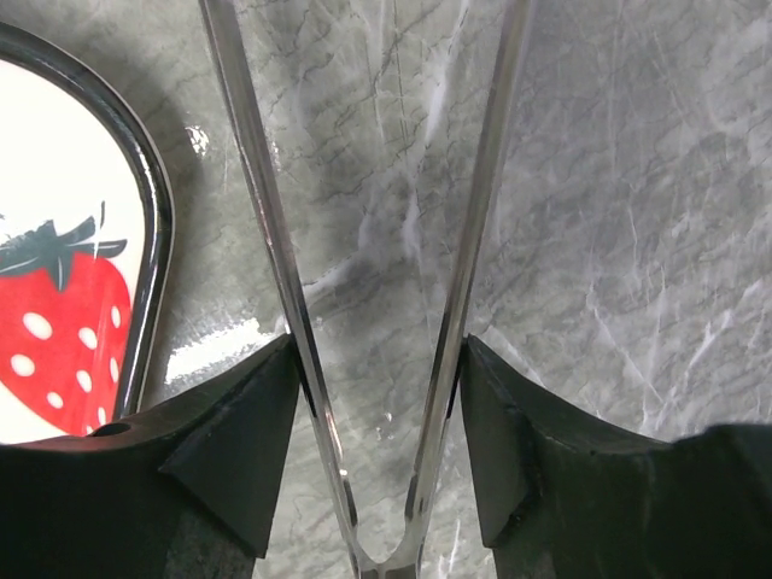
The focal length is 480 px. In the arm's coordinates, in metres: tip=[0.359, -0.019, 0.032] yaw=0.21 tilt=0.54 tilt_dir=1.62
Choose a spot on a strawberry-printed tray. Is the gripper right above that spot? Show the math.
Strawberry-printed tray: at (85, 189)
Going straight down, the gripper lands at: (375, 318)
Error right in the picture ≈ -0.085 m
Error up in the picture ≈ 0.048 m
Picture right, in the arm's axes = (cos(yaw), sin(yaw)) = (cos(0.21), sin(0.21)) = (0.978, 0.208)
Picture up, in the arm's axes = (-sin(yaw), cos(yaw)) = (-0.208, 0.978)
Move = error right · picture right + error up · picture up = -0.085 · (0.978, 0.208) + 0.048 · (-0.208, 0.978) = (-0.093, 0.029) m
Target = tip + move = (0.359, -0.019) + (-0.093, 0.029) = (0.266, 0.010) m
Length of the move = √((-0.093)² + 0.029²) = 0.097 m
Lined up (within 0.02 m)? 0.097 ≥ 0.02, so no
